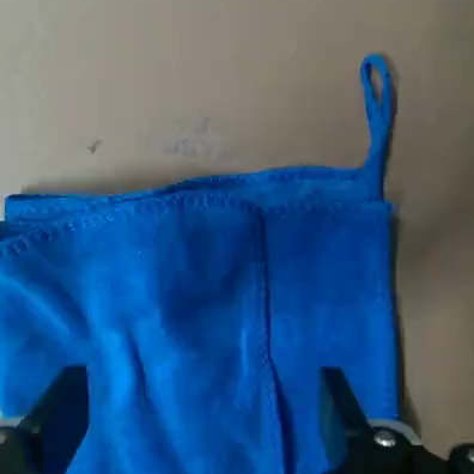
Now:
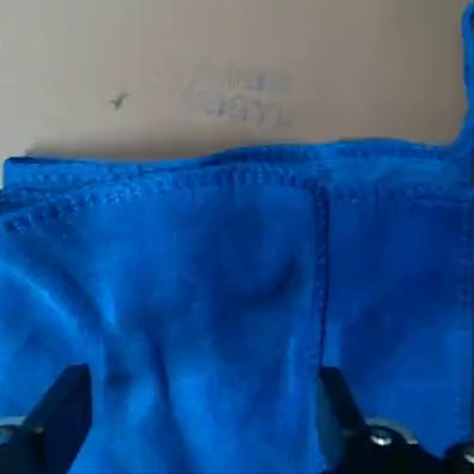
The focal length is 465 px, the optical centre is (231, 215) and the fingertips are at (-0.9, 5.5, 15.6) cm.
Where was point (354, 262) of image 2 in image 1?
[289, 266]
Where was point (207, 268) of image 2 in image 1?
[169, 277]
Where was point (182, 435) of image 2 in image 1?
[158, 416]
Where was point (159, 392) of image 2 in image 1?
[137, 380]
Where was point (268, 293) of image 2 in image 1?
[220, 294]
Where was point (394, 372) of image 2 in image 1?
[329, 355]
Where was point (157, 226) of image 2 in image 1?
[126, 244]
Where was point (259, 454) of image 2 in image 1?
[221, 428]
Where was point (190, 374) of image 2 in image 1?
[161, 364]
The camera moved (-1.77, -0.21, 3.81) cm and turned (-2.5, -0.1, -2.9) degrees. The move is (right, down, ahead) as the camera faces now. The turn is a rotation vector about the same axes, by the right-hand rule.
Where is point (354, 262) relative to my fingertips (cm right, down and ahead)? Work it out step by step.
Same point in image 1: (289, 266)
Lens distortion: small
With the camera's turn undone = (289, 266) rotated by (2.5, 0.1, 2.9) degrees = (287, 248)
Shift in x = 287 - 354 = -67 px
Pixels from centre = 287 - 231 = 56 px
Depth = (focal length * move right - pixels from centre * move ahead) / shift = (465 * (-1.77) - 56 * 3.81) / (-67) = (-823.05 - 213.36) / (-67) = -1036.41 / (-67) = 15.5 cm
Right of the camera = (x - centre x) * depth / focal length = (354 - 231) * 15.5 / 465 = 4.1 cm
Down from the camera = (y - centre y) * depth / focal length = (262 - 215) * 15.5 / 465 = 1.6 cm
Offset = (right, down, depth) - fingertips = (4.1, 1.6, 15.5) - (-0.9, 5.5, 15.6) = (5.0, -3.9, -0.1) cm
Would the fingertips close on that exact spot? no
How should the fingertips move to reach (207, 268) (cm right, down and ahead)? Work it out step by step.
Same point in image 1: (169, 277)
Lens distortion: small
With the camera's turn undone = (169, 277) rotated by (2.5, 0.1, 2.9) degrees = (168, 253)
Shift in x = 168 - 207 = -39 px
Pixels from centre = 168 - 231 = -63 px
Depth = (focal length * move right - pixels from centre * move ahead) / shift = (465 * (-1.77) - (-63) * 3.81) / (-39) = (-823.05 - (-240.03)) / (-39) = -583.02 / (-39) = 14.9 cm
Right of the camera = (x - centre x) * depth / focal length = (207 - 231) * 14.9 / 465 = -0.8 cm
Down from the camera = (y - centre y) * depth / focal length = (268 - 215) * 14.9 / 465 = 1.7 cm
Offset = (right, down, depth) - fingertips = (-0.8, 1.7, 14.9) - (-0.9, 5.5, 15.6) = (0.1, -3.8, -0.7) cm
Would the fingertips close on that exact spot? no
